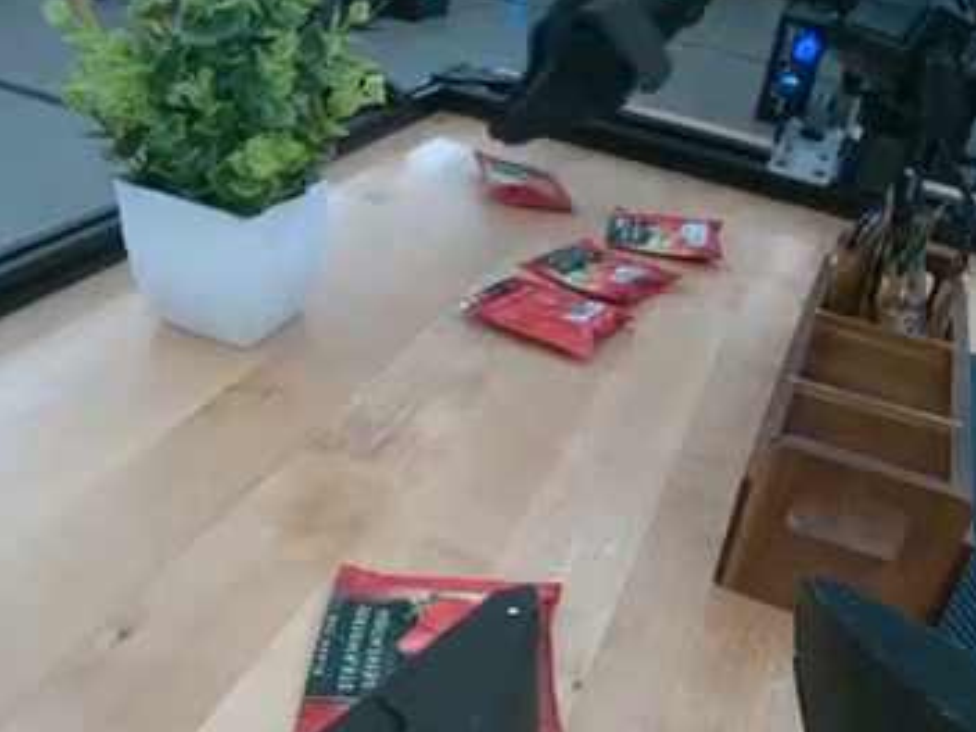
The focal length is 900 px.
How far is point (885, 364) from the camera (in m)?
0.379
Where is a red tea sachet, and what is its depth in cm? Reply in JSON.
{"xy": [641, 231], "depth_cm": 59.6}
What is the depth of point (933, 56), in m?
0.447
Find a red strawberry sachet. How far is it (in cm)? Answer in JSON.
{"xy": [519, 184], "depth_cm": 62.1}
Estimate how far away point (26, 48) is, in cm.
327.5
